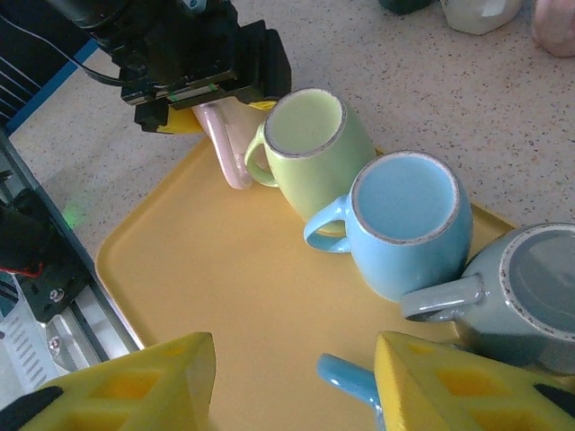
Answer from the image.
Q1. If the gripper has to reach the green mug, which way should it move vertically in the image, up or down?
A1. Up

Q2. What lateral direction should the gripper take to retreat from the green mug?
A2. Left

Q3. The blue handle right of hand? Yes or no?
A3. Yes

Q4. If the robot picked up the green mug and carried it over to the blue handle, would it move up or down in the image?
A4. Down

